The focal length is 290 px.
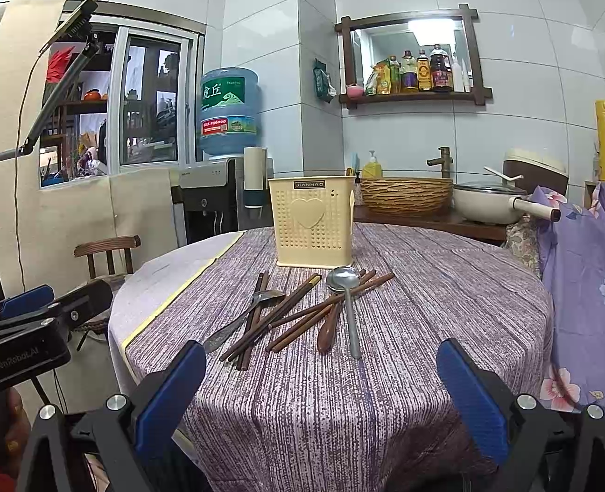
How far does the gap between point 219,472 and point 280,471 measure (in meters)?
0.076

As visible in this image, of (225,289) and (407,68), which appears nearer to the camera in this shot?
(225,289)

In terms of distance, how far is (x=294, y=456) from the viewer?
6.65 inches

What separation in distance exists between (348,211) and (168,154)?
109.5 centimetres

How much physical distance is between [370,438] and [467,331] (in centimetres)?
16.5

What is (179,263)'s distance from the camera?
0.558 metres

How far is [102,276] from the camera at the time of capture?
2.721 feet

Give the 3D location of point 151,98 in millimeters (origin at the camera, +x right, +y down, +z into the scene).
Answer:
(-721, -697, 1093)

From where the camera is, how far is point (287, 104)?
1147 mm

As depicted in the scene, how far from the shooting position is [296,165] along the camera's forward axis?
3.923 ft

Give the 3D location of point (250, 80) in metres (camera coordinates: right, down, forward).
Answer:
(-0.231, -0.715, 1.080)

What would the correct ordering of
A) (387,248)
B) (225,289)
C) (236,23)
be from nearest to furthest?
1. (225,289)
2. (387,248)
3. (236,23)

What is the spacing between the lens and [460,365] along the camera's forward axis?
86 mm

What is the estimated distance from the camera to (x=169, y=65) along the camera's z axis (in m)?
1.107

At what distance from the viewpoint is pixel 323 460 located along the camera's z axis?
166 millimetres

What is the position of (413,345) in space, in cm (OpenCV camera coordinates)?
(10.5, 9.4, 24.8)

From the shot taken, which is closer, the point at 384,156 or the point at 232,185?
the point at 232,185

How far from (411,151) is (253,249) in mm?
1029

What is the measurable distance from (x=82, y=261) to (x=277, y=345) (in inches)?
38.64

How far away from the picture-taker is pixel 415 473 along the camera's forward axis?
18.9 cm

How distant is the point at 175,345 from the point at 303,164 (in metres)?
1.027

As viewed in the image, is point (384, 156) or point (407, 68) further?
point (384, 156)

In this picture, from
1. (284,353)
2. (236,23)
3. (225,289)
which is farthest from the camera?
(236,23)
